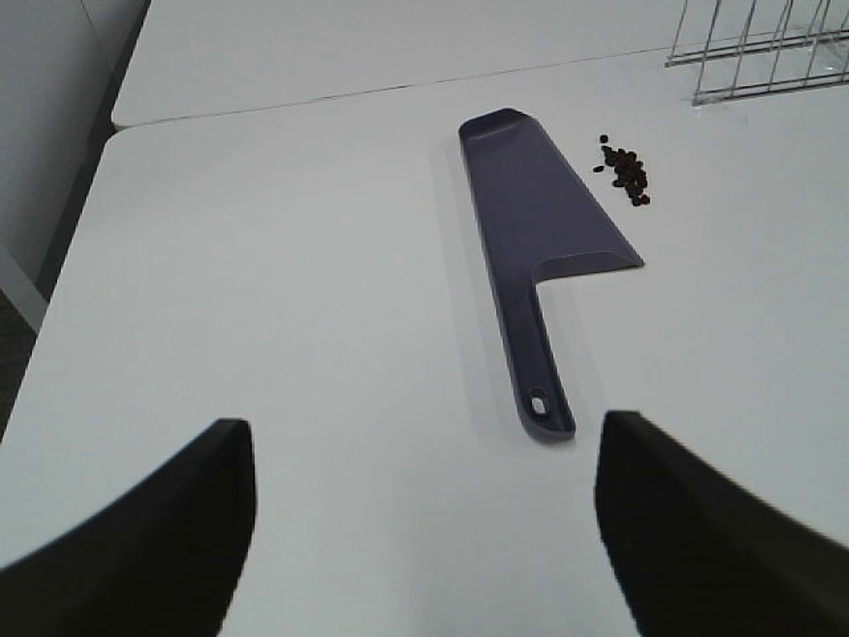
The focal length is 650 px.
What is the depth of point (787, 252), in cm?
45.7
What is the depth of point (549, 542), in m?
0.343
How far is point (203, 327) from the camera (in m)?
0.455
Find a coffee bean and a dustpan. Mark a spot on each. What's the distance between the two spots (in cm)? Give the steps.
Coffee bean: at (624, 173), depth ≈ 51.9 cm
Dustpan: at (531, 224), depth ≈ 49.0 cm
Gap across the image ≈ 8.9 cm
Depth gap = 51.9 - 49.0 = 2.9 cm
Total distance = √(gap across the image² + depth gap²) = √(8.9² + 2.9²) = 9.4 cm
